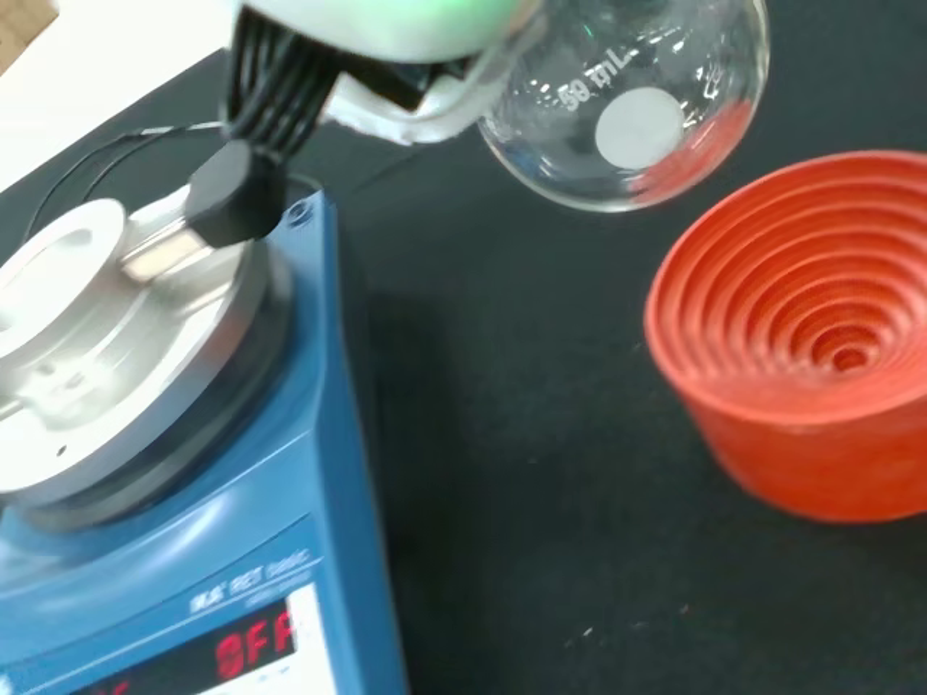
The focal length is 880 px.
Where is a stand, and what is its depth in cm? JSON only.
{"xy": [807, 333], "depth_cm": 27.8}
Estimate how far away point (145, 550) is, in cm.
28.5
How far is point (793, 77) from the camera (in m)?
0.373
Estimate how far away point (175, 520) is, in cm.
28.6
